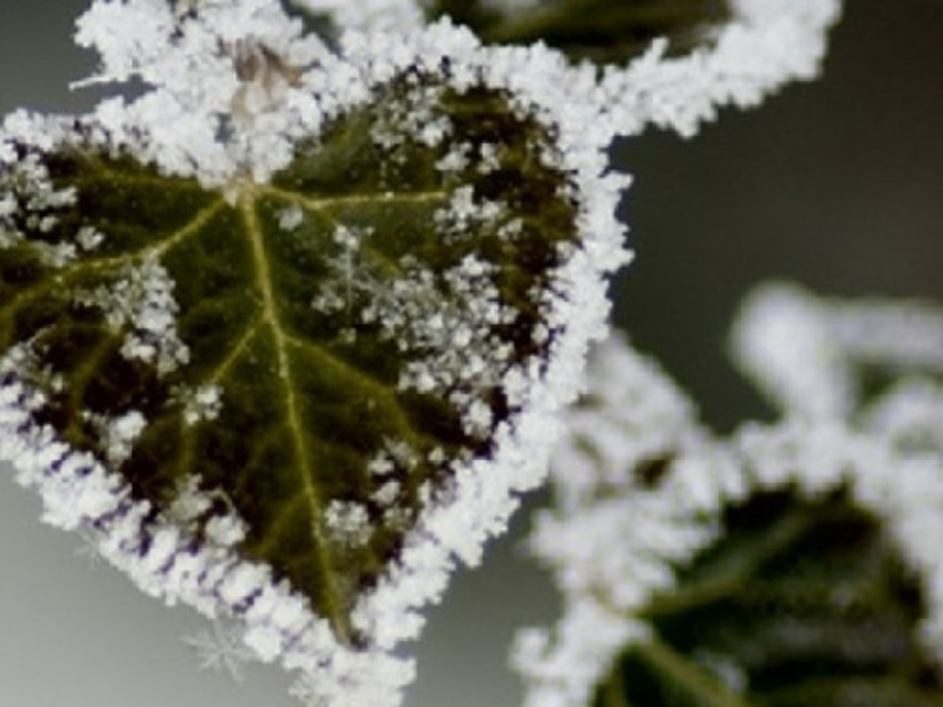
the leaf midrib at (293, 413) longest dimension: 3.5 centimeters
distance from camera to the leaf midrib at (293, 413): 18.7 centimeters
